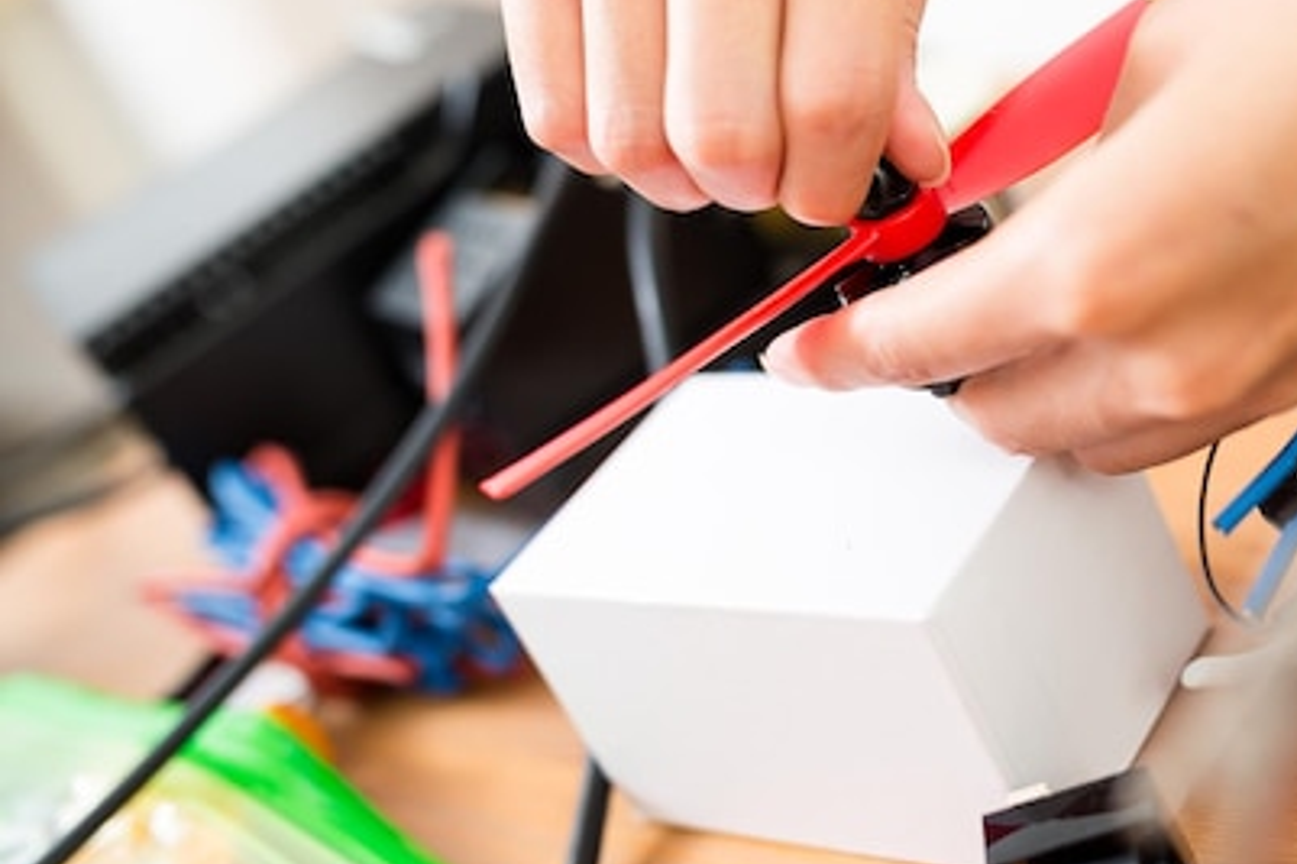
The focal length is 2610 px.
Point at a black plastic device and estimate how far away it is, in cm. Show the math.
Position in the image: (334, 276)
Edge pixels: (43, 302), (755, 224)
Span in the image = √((755 - 43)² + (302 - 224)²) = 716 px
Physical span ≈ 19.0 cm
Distance = focal length × physical span / span in the image = 2610 × 19.0 / 716 = 69.3 cm
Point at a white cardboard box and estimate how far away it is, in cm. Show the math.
Position in the image: (852, 619)
Edge pixels: (496, 593), (1195, 645)
Span in the image = √((1195 - 496)² + (645 - 593)²) = 701 px
Physical span ≈ 12.5 cm
Distance = focal length × physical span / span in the image = 2610 × 12.5 / 701 = 46.5 cm
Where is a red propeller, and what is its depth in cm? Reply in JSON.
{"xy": [900, 228], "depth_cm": 45.0}
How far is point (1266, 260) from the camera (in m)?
0.388
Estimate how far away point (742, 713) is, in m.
0.474
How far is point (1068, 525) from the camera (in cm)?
46.0
